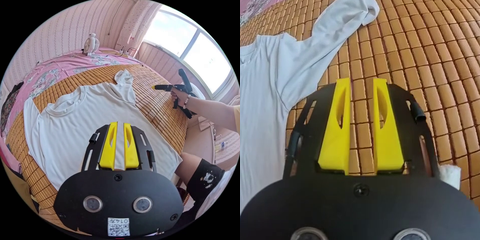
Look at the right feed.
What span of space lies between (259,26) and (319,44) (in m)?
0.34

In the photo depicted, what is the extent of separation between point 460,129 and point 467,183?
89 mm

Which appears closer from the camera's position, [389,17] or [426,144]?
[426,144]

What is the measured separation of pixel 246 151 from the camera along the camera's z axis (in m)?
0.30

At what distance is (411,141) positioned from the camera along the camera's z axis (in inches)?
2.85

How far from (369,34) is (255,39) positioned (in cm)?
42.1

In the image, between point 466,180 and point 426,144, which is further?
point 466,180

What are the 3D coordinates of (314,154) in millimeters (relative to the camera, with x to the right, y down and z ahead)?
(-22, 18, 69)

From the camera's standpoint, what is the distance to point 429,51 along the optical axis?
0.21 meters

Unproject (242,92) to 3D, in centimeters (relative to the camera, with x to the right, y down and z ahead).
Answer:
(-35.9, -5.6, 34.2)

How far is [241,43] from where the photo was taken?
1.288 ft

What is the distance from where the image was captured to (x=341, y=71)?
258 millimetres

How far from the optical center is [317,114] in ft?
0.28

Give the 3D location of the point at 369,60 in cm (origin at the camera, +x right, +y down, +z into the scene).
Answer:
(1.9, -10.8, 24.3)

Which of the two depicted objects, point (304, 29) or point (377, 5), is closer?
point (377, 5)

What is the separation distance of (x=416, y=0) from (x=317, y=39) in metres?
0.25

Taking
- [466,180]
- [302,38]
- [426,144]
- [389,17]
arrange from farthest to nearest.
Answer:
[302,38] → [389,17] → [466,180] → [426,144]

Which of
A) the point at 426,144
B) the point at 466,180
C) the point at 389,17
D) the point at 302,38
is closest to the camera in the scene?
the point at 426,144

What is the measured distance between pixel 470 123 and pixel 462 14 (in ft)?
0.76

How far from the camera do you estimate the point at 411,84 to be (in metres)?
0.22

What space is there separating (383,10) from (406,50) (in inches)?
4.79

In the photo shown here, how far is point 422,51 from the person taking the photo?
217mm

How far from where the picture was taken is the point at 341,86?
0.10 metres
